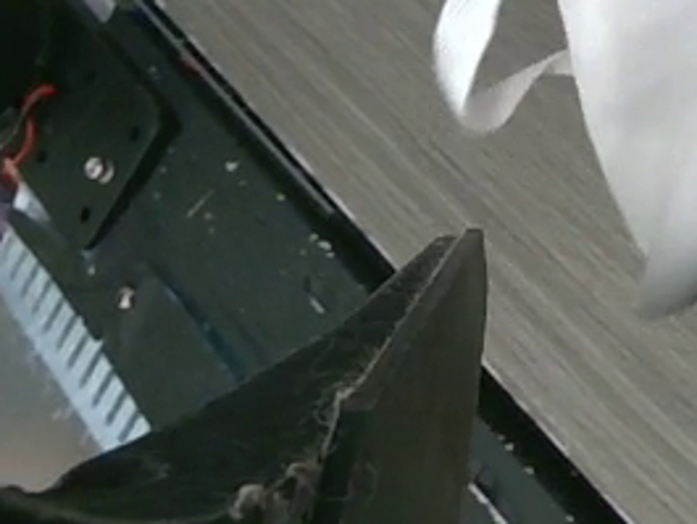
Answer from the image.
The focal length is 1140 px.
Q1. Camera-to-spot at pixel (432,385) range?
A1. 11.2 cm.

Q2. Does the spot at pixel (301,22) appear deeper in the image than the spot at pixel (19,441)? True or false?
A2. False.

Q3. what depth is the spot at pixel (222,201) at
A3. 44.7 cm.

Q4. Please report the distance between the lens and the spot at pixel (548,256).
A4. 34.9 cm.

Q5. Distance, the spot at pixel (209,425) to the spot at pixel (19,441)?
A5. 44.3 cm.

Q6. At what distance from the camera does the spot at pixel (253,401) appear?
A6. 9.7 cm.

